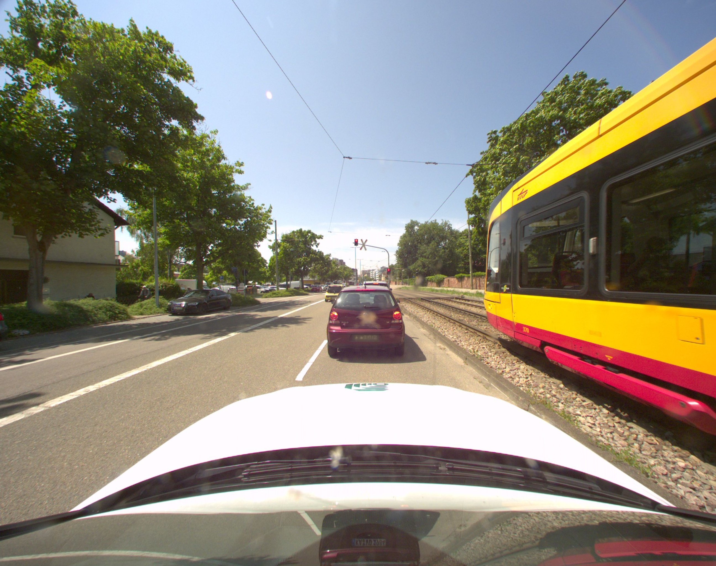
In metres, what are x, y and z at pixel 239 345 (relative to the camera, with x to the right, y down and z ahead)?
(-3.05, 1.57, 6.64)

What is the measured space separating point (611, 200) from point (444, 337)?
4.22m

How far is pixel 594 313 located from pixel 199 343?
8.04 m

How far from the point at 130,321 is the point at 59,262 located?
27.4 feet

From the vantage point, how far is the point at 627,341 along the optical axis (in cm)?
274

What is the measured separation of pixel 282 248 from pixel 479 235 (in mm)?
35964

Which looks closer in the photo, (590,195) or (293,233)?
(590,195)

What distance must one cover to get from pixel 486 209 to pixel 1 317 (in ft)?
42.4

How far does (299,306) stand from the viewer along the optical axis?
1774cm

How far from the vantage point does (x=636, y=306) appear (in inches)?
103

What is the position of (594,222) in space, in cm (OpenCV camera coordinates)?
(520, -130, 603)

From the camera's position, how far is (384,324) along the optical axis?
17.6 ft

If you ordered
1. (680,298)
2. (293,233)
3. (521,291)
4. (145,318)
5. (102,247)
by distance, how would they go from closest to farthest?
(680,298) → (521,291) → (145,318) → (102,247) → (293,233)

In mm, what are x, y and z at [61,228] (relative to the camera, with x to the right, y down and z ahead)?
(-11942, -2079, 10620)

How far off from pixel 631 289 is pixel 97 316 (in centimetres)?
1721

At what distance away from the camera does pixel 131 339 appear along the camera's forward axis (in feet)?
26.9

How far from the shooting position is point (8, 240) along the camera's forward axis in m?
14.9

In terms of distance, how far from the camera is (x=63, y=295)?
56.5 ft

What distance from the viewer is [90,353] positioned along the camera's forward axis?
6.40 m

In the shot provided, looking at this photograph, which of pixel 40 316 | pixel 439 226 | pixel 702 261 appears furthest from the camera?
pixel 439 226

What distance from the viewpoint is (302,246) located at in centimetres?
4880

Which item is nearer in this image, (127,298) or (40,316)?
(40,316)
